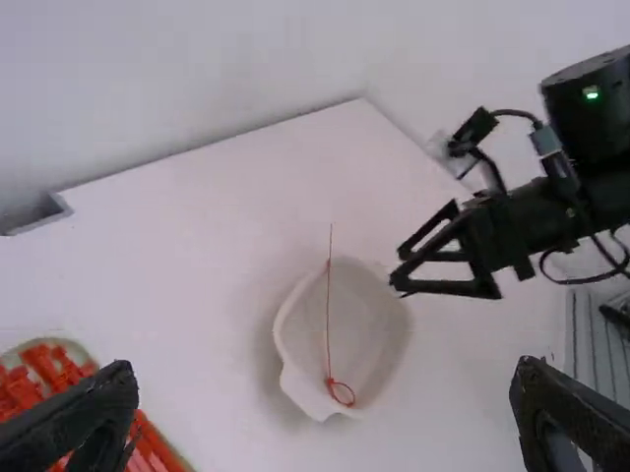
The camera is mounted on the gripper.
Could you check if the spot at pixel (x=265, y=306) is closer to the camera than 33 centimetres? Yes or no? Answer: No.
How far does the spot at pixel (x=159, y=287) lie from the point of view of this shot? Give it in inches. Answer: 15.2
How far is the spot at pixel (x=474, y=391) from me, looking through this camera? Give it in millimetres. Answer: 514
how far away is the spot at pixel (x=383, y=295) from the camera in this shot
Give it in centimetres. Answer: 50.2
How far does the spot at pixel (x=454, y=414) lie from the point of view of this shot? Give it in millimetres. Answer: 470
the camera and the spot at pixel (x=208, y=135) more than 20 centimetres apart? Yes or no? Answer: Yes.
